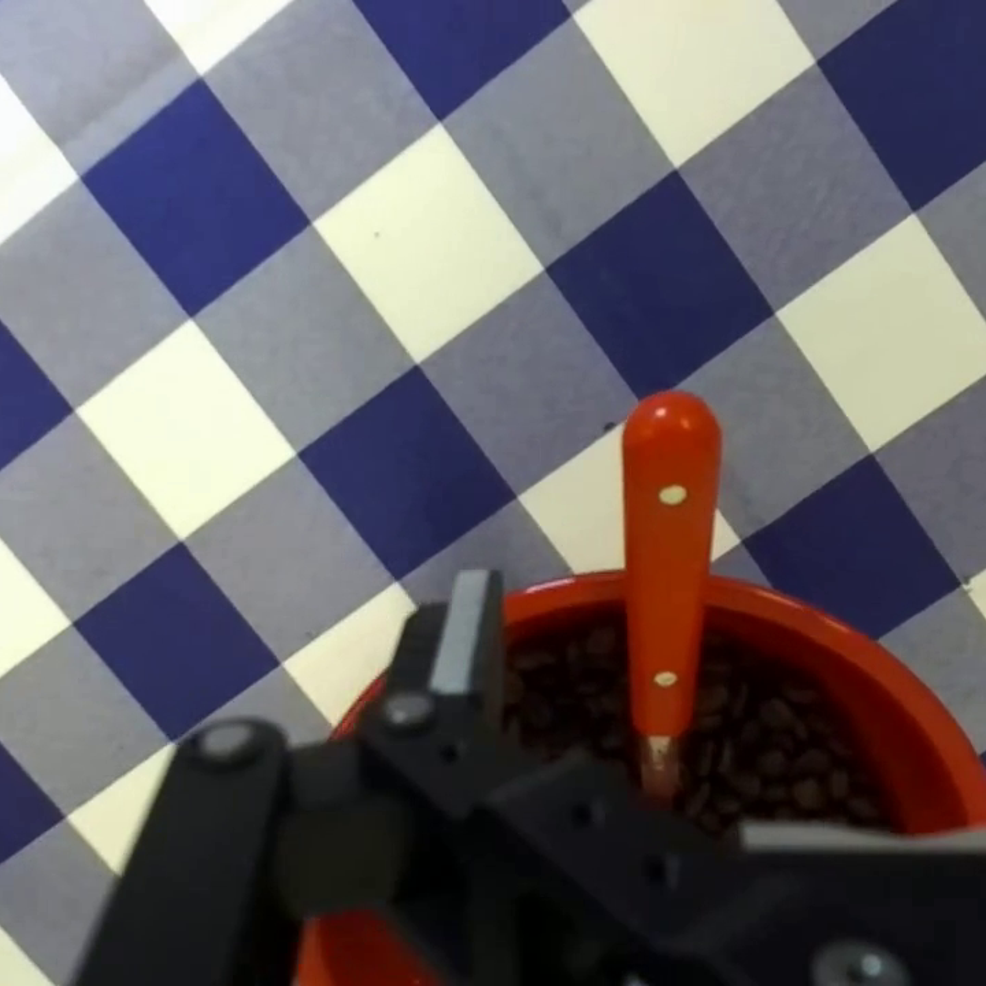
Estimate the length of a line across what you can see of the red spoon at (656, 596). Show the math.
Actual span ≈ 1.5 cm
Endpoints: (626, 596), (703, 596)
Apparent span = 703 - 626 = 77 px
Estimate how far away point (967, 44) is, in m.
0.24
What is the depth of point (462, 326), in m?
0.26
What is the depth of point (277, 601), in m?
0.27
